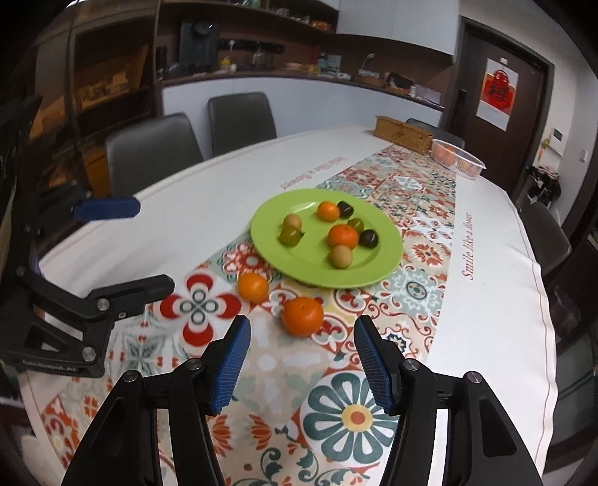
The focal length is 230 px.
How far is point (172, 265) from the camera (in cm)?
27.3
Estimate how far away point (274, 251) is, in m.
0.286
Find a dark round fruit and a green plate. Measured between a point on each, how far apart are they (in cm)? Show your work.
Dark round fruit: at (368, 238), depth ~ 31.0 cm
Green plate: at (306, 262), depth ~ 28.7 cm
Difference in the image plane ~ 9.3 cm
Depth difference = 31.0 - 28.7 = 2.3 cm
Straight-line distance = sqrt(difference in the image plane**2 + depth difference**2) = sqrt(9.3**2 + 2.3**2) = 9.6 cm
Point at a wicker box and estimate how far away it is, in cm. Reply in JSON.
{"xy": [393, 130], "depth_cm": 83.2}
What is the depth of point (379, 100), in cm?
151.1
